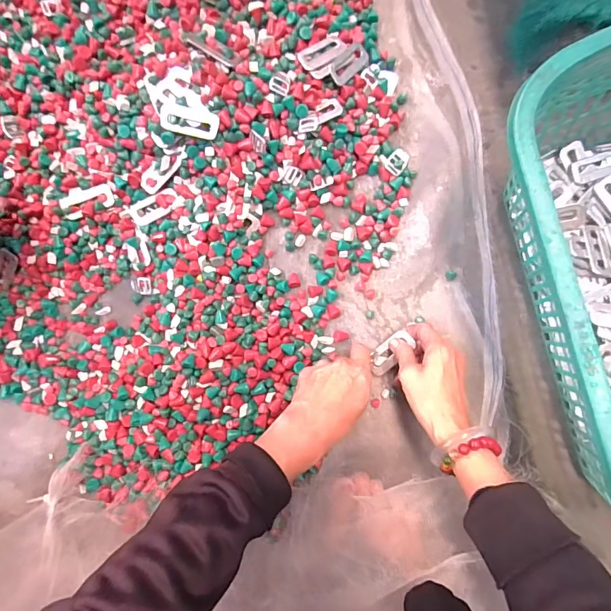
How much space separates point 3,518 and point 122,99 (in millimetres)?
505

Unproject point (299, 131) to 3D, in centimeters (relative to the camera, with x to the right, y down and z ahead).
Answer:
(-0.7, -19.4, 45.9)

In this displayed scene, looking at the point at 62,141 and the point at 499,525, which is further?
the point at 62,141

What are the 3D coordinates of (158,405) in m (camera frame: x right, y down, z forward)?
(-0.170, 0.115, 0.471)

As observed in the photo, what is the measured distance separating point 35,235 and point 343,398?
417 mm

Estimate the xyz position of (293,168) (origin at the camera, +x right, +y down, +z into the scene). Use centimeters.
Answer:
(-1.4, -15.7, 47.0)

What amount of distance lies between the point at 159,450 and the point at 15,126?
1.380 feet

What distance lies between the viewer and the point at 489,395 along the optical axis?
0.428 m

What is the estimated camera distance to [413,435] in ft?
1.489

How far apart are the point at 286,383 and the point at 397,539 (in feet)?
0.625

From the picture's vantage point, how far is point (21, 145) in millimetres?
489

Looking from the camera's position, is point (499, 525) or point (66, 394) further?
point (66, 394)

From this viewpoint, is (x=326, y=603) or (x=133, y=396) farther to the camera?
(x=133, y=396)

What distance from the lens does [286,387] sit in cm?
46.4

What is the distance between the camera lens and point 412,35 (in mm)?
493

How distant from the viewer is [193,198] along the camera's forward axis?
0.477 m

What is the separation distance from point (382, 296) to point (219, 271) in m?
0.193

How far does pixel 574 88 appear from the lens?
0.356 meters

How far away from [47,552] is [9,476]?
107mm

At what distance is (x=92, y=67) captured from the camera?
1.529 ft

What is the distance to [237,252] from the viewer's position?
19.31 inches
